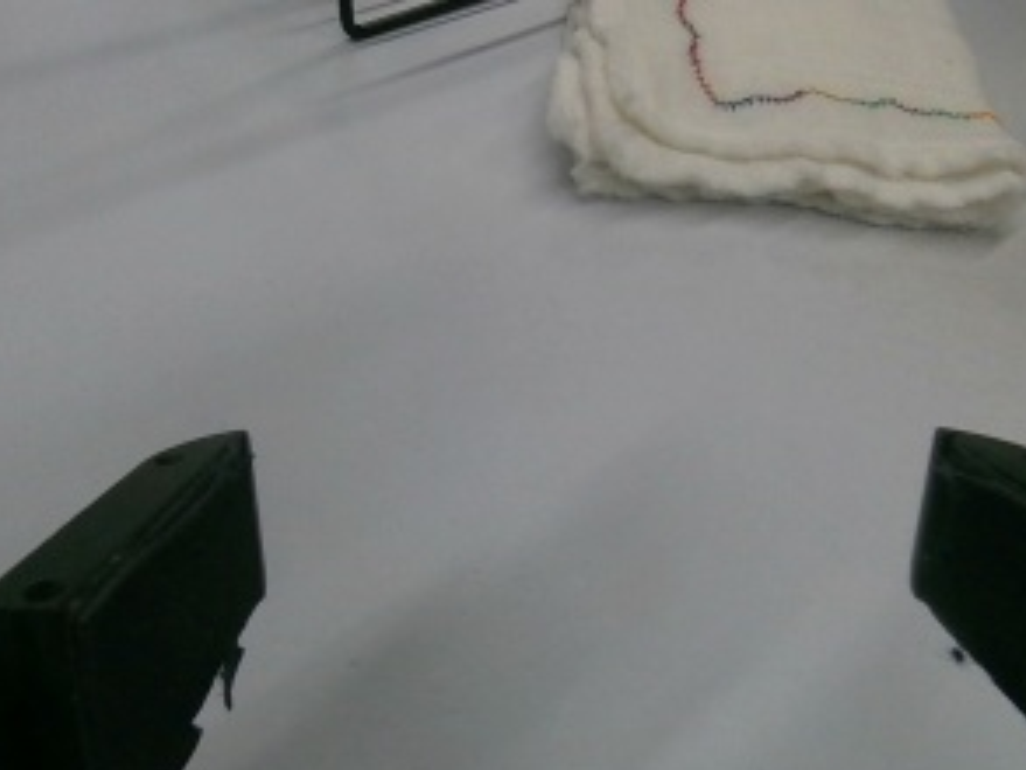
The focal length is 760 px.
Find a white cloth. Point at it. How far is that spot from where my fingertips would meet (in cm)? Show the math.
Where the fingertips would meet: at (570, 470), depth ≈ 11.4 cm
White cloth: at (807, 103), depth ≈ 22.3 cm
Ahead = object depth - fingertip depth = 22.3 - 11.4 = 10.9 cm
Right of the fingertips ≈ 7.9 cm
Down from the fingertips ≈ -10.1 cm
Distance = sqrt(ahead^2 + right^2 + down^2) = sqrt(10.9^2 + 7.9^2 + (-10.1)^2) = 16.8 cm
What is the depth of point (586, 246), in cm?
20.1
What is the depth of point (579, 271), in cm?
19.5
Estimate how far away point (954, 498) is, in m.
0.07
